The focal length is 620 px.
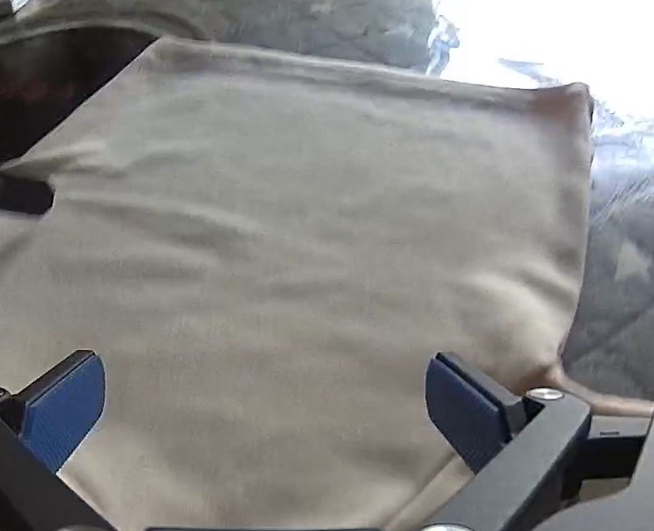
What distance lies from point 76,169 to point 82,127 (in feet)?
0.144

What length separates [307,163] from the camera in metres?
0.281

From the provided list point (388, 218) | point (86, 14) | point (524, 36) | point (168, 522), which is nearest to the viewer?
point (168, 522)

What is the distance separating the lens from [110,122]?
1.050ft

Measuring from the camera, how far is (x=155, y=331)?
0.208 m

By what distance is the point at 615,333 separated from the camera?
0.207m

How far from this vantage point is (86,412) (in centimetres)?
10.9

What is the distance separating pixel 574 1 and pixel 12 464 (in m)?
0.523

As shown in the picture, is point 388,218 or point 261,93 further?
point 261,93

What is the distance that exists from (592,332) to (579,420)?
13.6 cm

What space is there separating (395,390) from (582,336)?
74 mm

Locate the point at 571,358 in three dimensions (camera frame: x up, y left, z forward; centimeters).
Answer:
(-3.3, -8.5, 20.1)

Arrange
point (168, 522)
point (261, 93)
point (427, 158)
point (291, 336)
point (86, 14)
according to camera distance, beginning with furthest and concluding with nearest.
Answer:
point (86, 14)
point (261, 93)
point (427, 158)
point (291, 336)
point (168, 522)

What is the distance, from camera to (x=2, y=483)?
0.064m

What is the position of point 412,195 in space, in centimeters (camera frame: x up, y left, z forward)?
(2.9, -3.7, 26.0)

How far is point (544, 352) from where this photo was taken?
0.184m

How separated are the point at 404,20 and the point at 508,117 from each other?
16.0cm

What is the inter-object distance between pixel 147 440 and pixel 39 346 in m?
0.059

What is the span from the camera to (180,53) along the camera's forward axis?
37.6 cm

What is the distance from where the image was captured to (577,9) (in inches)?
17.38

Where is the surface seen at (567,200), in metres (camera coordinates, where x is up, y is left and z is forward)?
(0.026, -0.103, 0.250)

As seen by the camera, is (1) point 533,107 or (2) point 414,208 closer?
(2) point 414,208

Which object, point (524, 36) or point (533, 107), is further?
point (524, 36)
